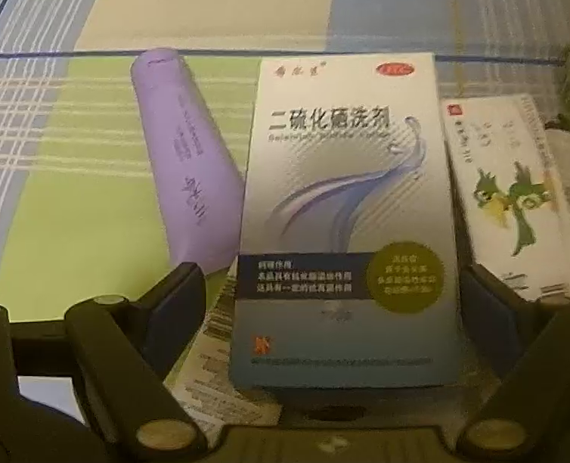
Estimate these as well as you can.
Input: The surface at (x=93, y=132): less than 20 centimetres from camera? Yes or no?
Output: No
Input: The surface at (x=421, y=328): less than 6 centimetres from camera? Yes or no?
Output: No
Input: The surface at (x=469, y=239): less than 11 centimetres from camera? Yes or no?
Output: No
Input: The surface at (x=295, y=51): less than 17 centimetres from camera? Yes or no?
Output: No
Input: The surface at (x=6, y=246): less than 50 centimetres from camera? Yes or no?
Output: Yes
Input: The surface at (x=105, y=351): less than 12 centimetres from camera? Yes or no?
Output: Yes
